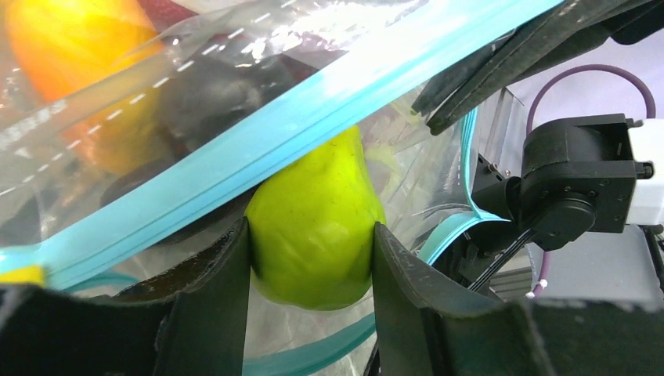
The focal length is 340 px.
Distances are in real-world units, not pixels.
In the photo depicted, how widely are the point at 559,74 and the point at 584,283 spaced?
0.952 feet

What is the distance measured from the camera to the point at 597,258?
471 millimetres

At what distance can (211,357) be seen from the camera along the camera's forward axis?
78 mm

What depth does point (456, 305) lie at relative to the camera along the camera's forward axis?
0.208 ft

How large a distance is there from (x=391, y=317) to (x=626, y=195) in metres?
0.229

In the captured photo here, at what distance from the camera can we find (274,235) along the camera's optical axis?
0.130 meters

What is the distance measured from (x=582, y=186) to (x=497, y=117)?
0.913 ft

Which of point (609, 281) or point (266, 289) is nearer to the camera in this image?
point (266, 289)

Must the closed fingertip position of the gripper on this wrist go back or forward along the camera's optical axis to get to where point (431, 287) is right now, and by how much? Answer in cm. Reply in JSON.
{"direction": "back", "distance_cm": 7.1}

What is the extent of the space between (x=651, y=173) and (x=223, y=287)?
0.881 ft

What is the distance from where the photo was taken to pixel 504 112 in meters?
0.498

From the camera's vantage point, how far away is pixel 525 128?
0.510m

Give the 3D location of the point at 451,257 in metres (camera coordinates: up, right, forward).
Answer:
(-0.063, 0.113, 0.318)

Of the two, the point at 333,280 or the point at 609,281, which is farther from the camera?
the point at 609,281

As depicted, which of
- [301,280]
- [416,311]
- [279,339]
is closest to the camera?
[416,311]

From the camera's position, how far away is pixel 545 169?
0.804 ft

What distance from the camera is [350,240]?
130 mm

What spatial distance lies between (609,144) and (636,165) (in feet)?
0.092

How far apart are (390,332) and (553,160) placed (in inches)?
8.75

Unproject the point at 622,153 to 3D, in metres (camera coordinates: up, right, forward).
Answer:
(0.026, 0.205, 0.235)

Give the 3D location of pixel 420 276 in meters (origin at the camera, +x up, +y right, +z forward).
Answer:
(-0.022, 0.023, 0.086)

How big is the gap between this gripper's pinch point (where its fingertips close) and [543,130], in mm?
226

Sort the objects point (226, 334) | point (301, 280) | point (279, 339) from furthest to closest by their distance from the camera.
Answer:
point (279, 339), point (301, 280), point (226, 334)

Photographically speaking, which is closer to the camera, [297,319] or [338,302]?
[338,302]

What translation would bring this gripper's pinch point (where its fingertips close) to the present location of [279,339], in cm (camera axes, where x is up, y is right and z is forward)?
(-8.2, -2.8, 7.4)

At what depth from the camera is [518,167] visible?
1.504 feet

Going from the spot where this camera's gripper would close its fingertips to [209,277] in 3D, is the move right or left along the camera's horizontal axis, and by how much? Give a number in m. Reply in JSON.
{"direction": "left", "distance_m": 0.024}
